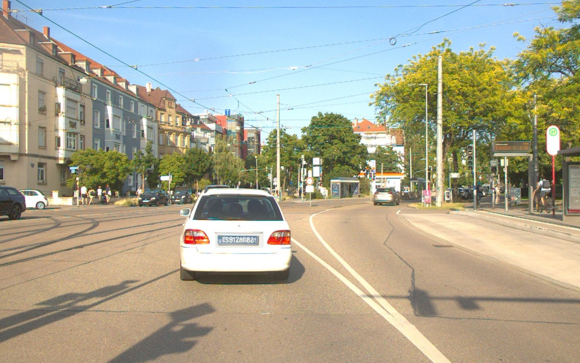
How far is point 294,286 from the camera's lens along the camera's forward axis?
8.42 meters

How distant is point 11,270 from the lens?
10028mm

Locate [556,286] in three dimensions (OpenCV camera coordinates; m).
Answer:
(4.26, 1.59, 8.83)

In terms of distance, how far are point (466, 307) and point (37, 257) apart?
9.27 metres

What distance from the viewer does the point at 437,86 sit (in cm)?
4358

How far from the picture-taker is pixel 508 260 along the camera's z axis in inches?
467

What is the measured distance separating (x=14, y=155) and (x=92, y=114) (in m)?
16.4

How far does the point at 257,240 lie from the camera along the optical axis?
7.98 meters

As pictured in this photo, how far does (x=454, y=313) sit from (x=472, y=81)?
41.4m

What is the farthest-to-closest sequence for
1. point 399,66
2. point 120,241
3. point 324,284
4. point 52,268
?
point 399,66 > point 120,241 > point 52,268 > point 324,284

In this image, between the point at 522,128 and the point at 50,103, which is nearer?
the point at 522,128

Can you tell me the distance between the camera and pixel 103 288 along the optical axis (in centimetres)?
840

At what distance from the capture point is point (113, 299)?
7.64 metres

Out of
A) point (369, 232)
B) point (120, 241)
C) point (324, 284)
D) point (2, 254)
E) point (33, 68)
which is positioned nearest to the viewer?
point (324, 284)

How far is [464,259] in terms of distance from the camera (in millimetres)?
12046

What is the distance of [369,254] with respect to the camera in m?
13.1

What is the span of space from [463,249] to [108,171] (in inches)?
1909

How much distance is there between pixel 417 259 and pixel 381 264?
1.09m

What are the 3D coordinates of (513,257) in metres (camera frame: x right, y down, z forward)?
(4.88, 1.59, 12.07)

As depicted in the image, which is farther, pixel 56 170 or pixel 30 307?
pixel 56 170

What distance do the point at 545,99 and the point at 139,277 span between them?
26.4m

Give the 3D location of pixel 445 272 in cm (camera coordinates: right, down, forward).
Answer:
(287, 159, 1019)

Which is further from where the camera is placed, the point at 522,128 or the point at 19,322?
the point at 522,128
